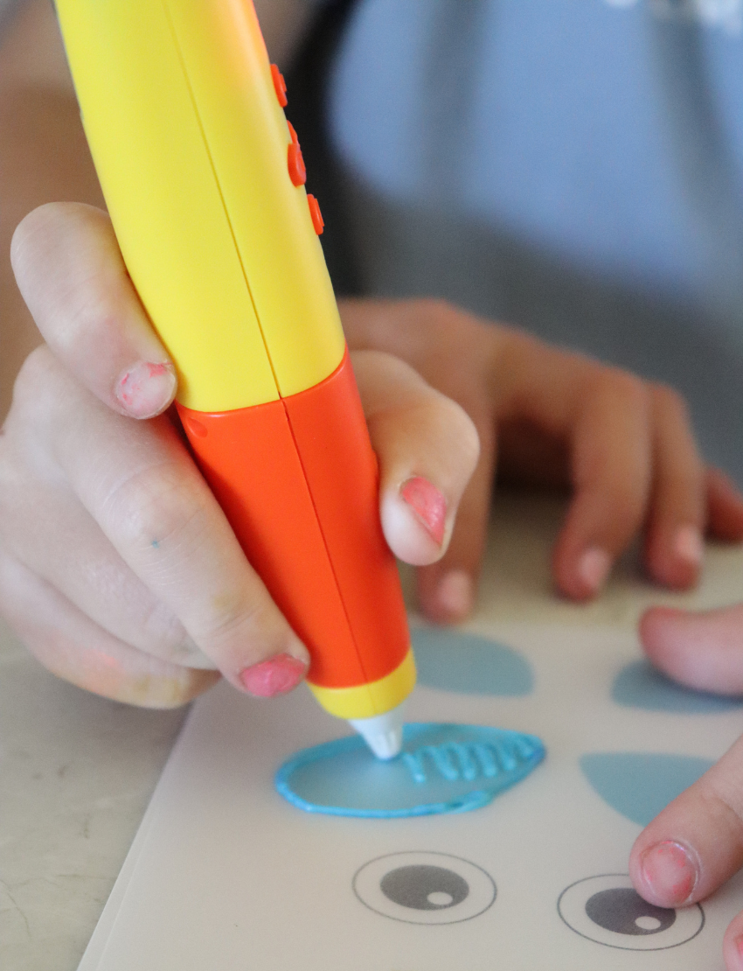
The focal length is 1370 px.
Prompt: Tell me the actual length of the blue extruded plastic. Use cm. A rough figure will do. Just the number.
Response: 4

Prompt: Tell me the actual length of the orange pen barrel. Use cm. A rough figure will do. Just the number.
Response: 4

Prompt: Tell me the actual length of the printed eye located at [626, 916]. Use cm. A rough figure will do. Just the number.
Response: 2

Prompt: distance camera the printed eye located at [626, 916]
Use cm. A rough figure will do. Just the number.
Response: 18

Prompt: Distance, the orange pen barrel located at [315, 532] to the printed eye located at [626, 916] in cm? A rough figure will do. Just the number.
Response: 7

